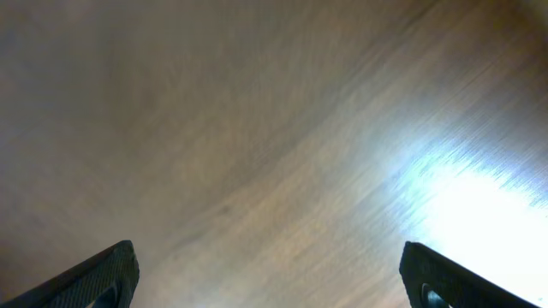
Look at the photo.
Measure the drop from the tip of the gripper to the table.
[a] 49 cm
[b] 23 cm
[b] 23 cm
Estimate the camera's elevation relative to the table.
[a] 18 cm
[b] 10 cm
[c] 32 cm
[c] 32 cm
